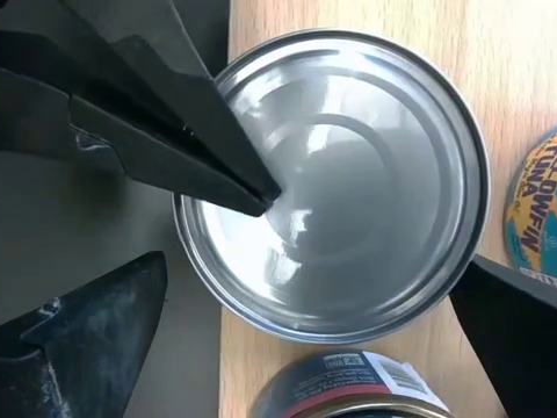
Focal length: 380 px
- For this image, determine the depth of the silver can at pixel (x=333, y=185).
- approximately 0.11 m
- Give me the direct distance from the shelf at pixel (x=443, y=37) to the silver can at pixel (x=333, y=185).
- approximately 0.10 m
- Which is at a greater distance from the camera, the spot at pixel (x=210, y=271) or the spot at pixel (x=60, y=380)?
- the spot at pixel (x=210, y=271)
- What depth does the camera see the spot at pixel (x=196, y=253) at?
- approximately 0.11 m
